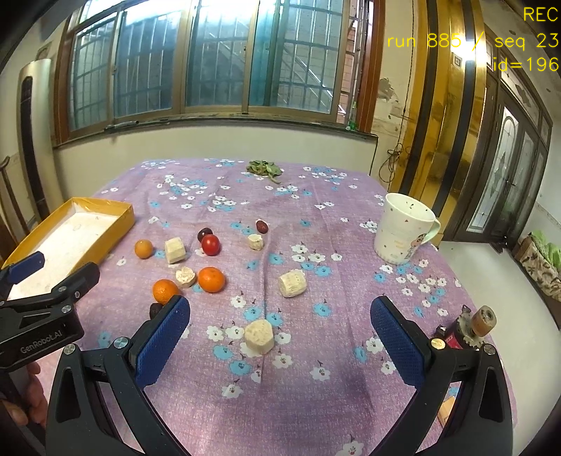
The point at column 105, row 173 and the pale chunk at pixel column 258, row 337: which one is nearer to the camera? The pale chunk at pixel column 258, row 337
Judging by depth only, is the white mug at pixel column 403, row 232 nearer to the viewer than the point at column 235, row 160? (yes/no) Yes
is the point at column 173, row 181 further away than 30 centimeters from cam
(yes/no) Yes
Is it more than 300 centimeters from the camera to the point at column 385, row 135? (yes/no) No
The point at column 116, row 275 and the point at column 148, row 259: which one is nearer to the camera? The point at column 116, row 275
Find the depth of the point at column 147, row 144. Roughly 120.6 centimeters
